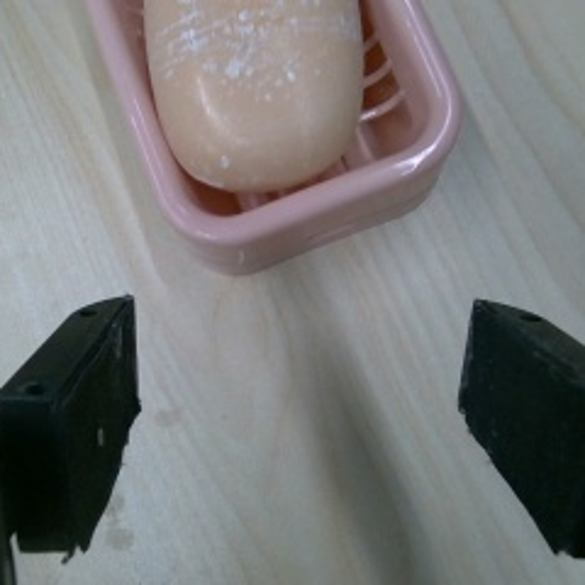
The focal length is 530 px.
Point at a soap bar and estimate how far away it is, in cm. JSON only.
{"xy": [254, 59], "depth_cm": 12.9}
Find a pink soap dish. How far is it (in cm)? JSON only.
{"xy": [247, 232], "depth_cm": 13.9}
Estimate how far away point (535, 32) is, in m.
0.170
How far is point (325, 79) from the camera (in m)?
0.129
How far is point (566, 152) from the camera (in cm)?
16.5
